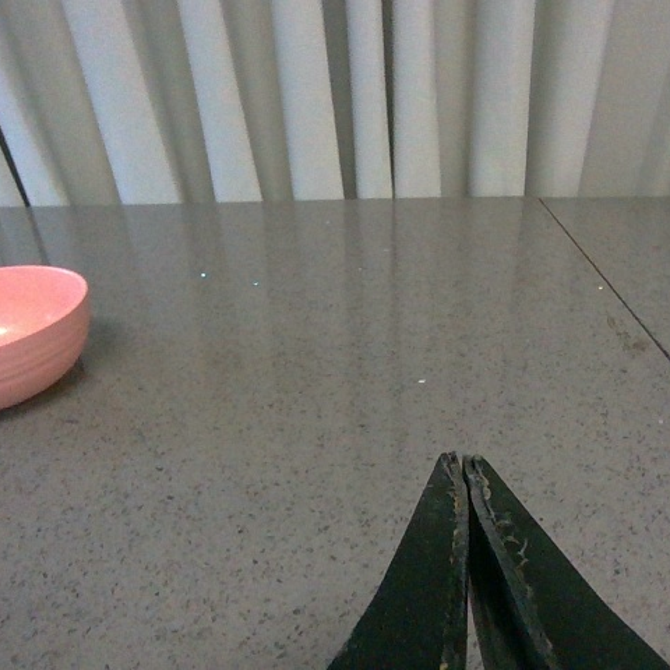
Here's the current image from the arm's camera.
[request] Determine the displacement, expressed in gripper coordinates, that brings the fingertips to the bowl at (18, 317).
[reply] Left by 274 millimeters / down by 110 millimeters / forward by 268 millimeters.
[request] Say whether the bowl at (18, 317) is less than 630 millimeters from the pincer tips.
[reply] Yes.
